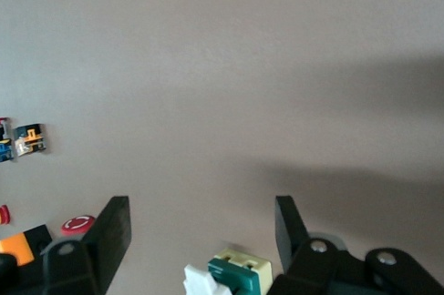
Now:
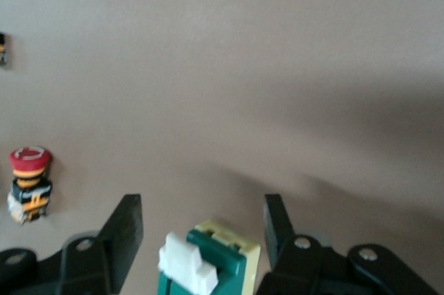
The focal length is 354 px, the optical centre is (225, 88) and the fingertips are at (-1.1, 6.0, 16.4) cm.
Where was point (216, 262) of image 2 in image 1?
[232, 283]
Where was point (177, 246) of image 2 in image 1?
[194, 275]
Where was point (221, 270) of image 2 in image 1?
[238, 289]
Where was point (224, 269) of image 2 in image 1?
[241, 287]
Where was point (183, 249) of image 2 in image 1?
[199, 277]
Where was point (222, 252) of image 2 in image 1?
[237, 273]
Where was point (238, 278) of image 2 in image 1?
[254, 293]
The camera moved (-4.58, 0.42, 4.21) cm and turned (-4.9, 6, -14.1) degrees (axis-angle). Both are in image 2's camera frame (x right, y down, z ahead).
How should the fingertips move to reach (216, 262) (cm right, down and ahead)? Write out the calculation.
Same point in image 1: (232, 283)
Lens distortion: small
Without the rotation = (232, 283) rotated by (4.9, -6, 14.1) degrees = (153, 239)
Shift in x = 153 − 216 = -63 px
Pixels from centre = 153 − 225 = -72 px
Depth = (focal length × move right − pixels from centre × move ahead) ÷ shift = (354 × (-4.58) − (-72) × 4.21) ÷ (-63) = (-1621.32 − (-303.12)) ÷ (-63) = -1318.2 ÷ (-63) = 20.9 cm
Right of the camera = (x − centre x) × depth ÷ focal length = (216 − 225) × 20.9 ÷ 354 = -0.5 cm
Down from the camera = (y − centre y) × depth ÷ focal length = (262 − 88) × 20.9 ÷ 354 = 10.3 cm
From the fingertips = (right, down, depth) − fingertips = (-0.5, 10.3, 20.9) − (-1.1, 6.0, 16.4) = (0.6, 4.3, 4.5) cm
Is that point where the fingertips would close? no
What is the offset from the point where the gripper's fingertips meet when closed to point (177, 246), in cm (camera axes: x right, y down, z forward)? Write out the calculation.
Same point in image 1: (194, 275)
Lens distortion: small
Without the rotation = (194, 275) rotated by (4.9, -6, 14.1) degrees = (118, 224)
Shift in x = 118 − 177 = -59 px
Pixels from centre = 118 − 225 = -107 px
Depth = (focal length × move right − pixels from centre × move ahead) ÷ shift = (354 × (-4.58) − (-107) × 4.21) ÷ (-59) = (-1621.32 − (-450.47)) ÷ (-59) = -1170.85 ÷ (-59) = 19.8 cm
Right of the camera = (x − centre x) × depth ÷ focal length = (177 − 225) × 19.8 ÷ 354 = -2.7 cm
Down from the camera = (y − centre y) × depth ÷ focal length = (246 − 88) × 19.8 ÷ 354 = 8.8 cm
From the fingertips = (right, down, depth) − fingertips = (-2.7, 8.8, 19.8) − (-1.1, 6.0, 16.4) = (-1.6, 2.8, 3.4) cm
Is that point where the fingertips would close? no
